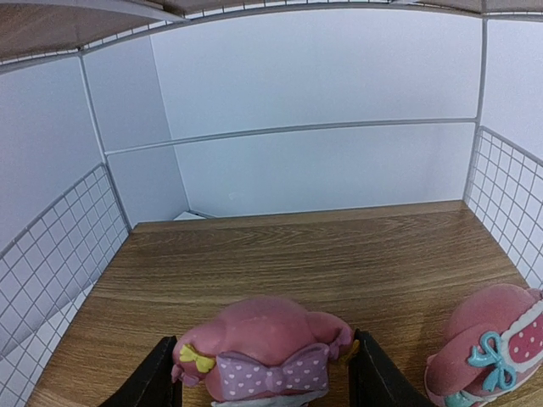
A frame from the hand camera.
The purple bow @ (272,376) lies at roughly 6.6 centimeters from the camera.
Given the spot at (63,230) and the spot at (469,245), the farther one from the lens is the spot at (63,230).
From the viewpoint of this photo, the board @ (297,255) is 18.6 centimeters away.
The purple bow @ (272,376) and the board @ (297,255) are 12.1 centimeters apart.
